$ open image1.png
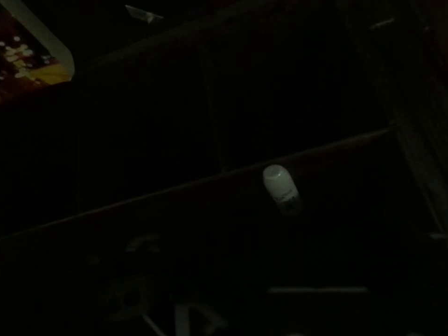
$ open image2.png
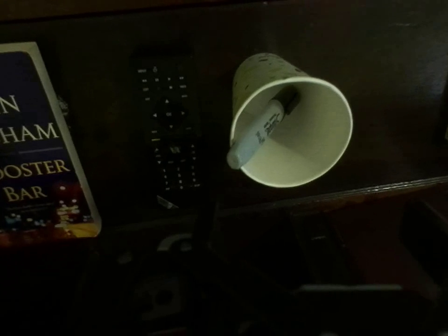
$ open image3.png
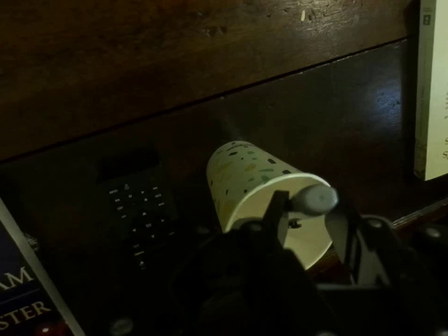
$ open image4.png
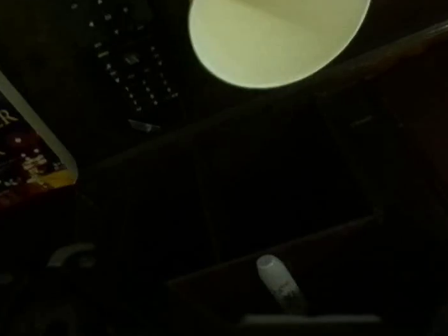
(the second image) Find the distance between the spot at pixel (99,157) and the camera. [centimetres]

36.4 centimetres

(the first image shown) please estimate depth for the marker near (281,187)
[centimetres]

24.0 centimetres

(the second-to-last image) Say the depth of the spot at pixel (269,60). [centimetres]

30.2 centimetres

